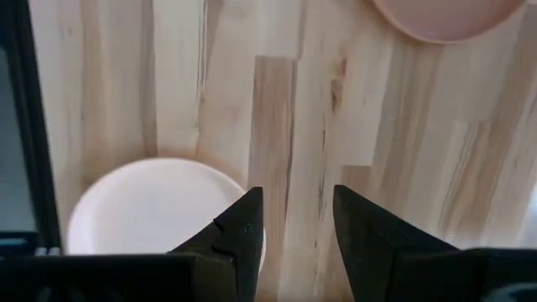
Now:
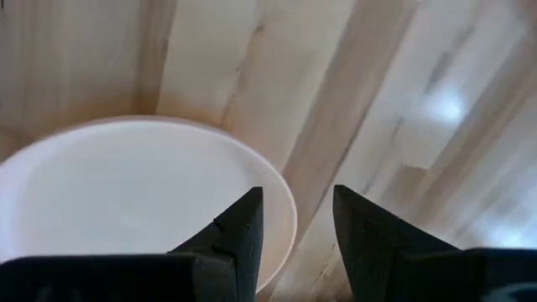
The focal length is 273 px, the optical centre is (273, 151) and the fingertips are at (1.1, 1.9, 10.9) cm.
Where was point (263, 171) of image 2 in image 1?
[233, 189]
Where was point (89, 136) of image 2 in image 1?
[124, 173]
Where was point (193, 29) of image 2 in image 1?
[167, 109]
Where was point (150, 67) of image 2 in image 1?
[149, 131]
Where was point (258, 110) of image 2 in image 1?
[217, 146]
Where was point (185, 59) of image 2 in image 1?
[166, 124]
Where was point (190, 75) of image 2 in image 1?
[171, 132]
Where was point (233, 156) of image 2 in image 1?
[209, 179]
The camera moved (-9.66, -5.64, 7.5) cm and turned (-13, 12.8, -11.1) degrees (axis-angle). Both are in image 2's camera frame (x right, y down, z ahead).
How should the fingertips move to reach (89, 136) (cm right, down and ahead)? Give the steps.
Match in image 1: (124, 173)
Lens distortion: small
With the camera's turn undone = (124, 173) rotated by (13, -12.8, 11.1) degrees = (32, 67)
Parallax in y = 67 - 136 = -69 px
Pixels from centre = 67 - 151 = -84 px
Depth = (focal length · move down - pixels from centre · move ahead) / parallax = (273 · (-5.64) - (-84) · 7.5) / (-69) = (-1539.72 - (-630)) / (-69) = -909.72 / (-69) = 13.2 cm
Right of the camera = (x - centre x) · depth / focal length = (89 - 273) · 13.2 / 273 = -8.9 cm
Down from the camera = (y - centre y) · depth / focal length = (136 - 151) · 13.2 / 273 = -0.7 cm
Offset = (right, down, depth) - fingertips = (-8.9, -0.7, 13.2) - (1.1, 1.9, 10.9) = (-10.0, -2.6, 2.3) cm
Would the fingertips close on that exact spot? no
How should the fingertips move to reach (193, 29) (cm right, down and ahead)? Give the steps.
Match in image 1: (167, 109)
Lens distortion: small
With the camera's turn undone = (167, 109) rotated by (13, -12.8, 11.1) degrees = (96, 1)
Parallax in x = 96 - 193 = -97 px
Pixels from centre = 96 - 273 = -177 px
Depth = (focal length · move right - pixels from centre · move ahead) / parallax = (273 · (-9.66) - (-177) · 7.5) / (-97) = (-2637.18 - (-1327.5)) / (-97) = -1309.68 / (-97) = 13.5 cm
Right of the camera = (x - centre x) · depth / focal length = (193 - 273) · 13.5 / 273 = -4.0 cm
Down from the camera = (y - centre y) · depth / focal length = (29 - 151) · 13.5 / 273 = -6.0 cm
Offset = (right, down, depth) - fingertips = (-4.0, -6.0, 13.5) - (1.1, 1.9, 10.9) = (-5.1, -7.9, 2.6) cm
Would the fingertips close on that exact spot? no
